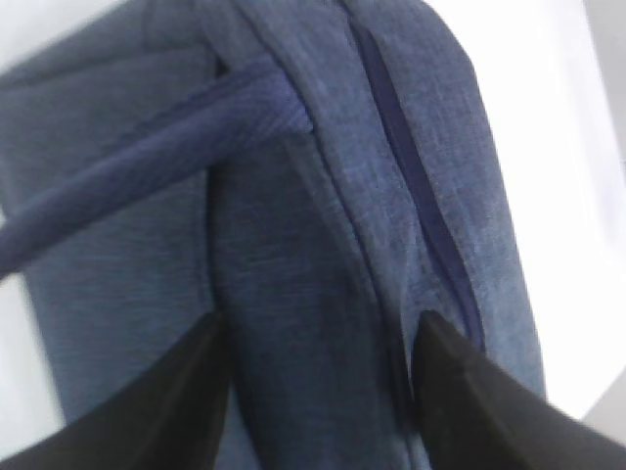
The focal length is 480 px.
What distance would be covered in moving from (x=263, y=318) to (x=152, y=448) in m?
0.049

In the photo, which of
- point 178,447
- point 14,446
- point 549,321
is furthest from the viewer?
point 549,321

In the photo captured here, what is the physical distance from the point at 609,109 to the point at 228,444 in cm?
68.1

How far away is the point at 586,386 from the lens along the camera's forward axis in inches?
21.18

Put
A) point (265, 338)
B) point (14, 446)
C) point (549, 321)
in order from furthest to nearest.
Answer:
1. point (549, 321)
2. point (14, 446)
3. point (265, 338)

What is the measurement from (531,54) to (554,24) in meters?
0.070

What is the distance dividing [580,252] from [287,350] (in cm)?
53.9

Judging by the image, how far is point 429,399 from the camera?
0.343 feet

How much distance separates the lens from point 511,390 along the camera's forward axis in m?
0.082

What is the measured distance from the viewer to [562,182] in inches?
21.38

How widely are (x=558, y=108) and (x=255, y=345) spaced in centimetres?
55.0

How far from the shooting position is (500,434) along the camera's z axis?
0.070 meters

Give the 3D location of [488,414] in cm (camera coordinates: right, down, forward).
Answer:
(2.7, 3.0, 7.5)

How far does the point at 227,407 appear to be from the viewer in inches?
4.54

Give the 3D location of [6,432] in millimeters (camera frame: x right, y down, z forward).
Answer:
(-144, 100, 227)

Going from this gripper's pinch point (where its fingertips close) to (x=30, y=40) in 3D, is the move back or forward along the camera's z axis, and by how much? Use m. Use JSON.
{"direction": "forward", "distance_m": 0.124}

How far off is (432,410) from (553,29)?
58.3 cm

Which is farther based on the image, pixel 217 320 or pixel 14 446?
pixel 14 446

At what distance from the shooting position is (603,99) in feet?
2.043

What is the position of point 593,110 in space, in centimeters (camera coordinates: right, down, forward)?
(34.7, -13.5, 60.1)

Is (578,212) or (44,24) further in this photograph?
(578,212)

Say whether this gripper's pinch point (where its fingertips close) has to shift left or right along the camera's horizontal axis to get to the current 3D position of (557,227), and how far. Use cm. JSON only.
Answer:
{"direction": "right", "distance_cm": 26.3}

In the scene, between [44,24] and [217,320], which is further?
[44,24]

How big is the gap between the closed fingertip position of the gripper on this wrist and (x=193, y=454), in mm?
40

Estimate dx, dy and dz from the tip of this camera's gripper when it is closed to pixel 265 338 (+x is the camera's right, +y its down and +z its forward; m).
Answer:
(-0.014, -0.007, -0.005)

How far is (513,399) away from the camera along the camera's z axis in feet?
0.261

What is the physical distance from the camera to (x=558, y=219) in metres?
0.531
